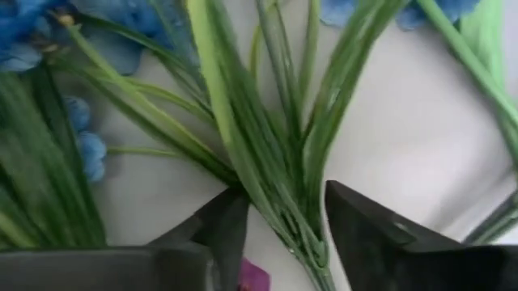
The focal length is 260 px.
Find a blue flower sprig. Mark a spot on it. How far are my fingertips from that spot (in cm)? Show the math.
Where the fingertips would meet: at (285, 193), depth ≈ 11.0 cm
Blue flower sprig: at (91, 144), depth ≈ 10.2 cm
Ahead = object depth - fingertip depth = 10.2 - 11.0 = -0.8 cm
Right of the fingertips ≈ -7.7 cm
Down from the fingertips ≈ -2.1 cm
Distance = √(ahead² + right² + down²) = √((-0.8)² + (-7.7)² + (-2.1)²) = 8.0 cm
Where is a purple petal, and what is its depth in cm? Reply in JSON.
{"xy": [254, 278], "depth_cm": 11.9}
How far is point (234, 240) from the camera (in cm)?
8.0
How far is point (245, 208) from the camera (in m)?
0.10
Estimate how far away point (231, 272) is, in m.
0.08
